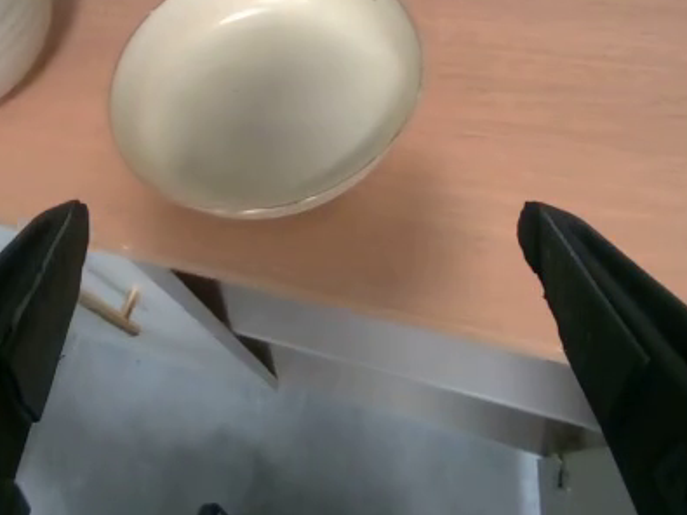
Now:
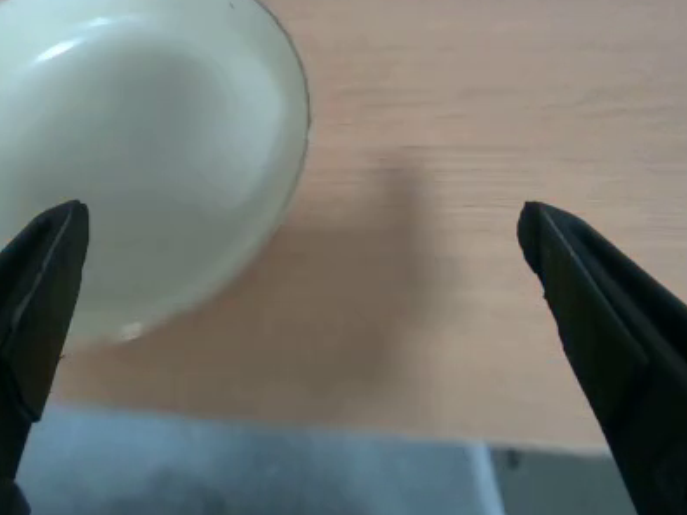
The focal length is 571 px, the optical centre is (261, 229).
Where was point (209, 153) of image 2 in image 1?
[334, 107]
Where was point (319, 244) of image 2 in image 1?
[408, 182]
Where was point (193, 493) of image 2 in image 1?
[247, 457]
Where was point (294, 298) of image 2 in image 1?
[382, 217]
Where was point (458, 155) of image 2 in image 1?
[533, 133]
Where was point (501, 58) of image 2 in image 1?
[586, 64]
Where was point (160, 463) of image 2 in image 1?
[222, 423]
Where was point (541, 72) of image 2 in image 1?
[618, 79]
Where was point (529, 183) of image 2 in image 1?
[588, 161]
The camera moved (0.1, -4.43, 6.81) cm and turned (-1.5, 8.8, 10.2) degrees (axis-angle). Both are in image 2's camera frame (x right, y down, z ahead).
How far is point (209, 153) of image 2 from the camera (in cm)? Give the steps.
Match in image 1: (334, 107)
Lens distortion: small
Corrected for the turn = (334, 107) rotated by (1.5, -8.8, -10.2) degrees = (222, 89)
Parallax in y = 89 - 153 = -64 px
Pixels from centre = 89 - 229 = -140 px
Depth = (focal length * move down - pixels from centre * move ahead) / parallax = (571 * (-4.43) - (-140) * 6.81) / (-64) = (-2529.53 - (-953.4)) / (-64) = -1576.13 / (-64) = 24.6 cm
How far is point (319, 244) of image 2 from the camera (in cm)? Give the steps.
Match in image 1: (408, 182)
Lens distortion: small
Corrected for the turn = (408, 182) rotated by (1.5, -8.8, -10.2) degrees = (306, 151)
Parallax in y = 151 - 244 = -93 px
Pixels from centre = 151 - 229 = -78 px
Depth = (focal length * move down - pixels from centre * move ahead) / parallax = (571 * (-4.43) - (-78) * 6.81) / (-93) = (-2529.53 - (-531.18)) / (-93) = -1998.35 / (-93) = 21.5 cm
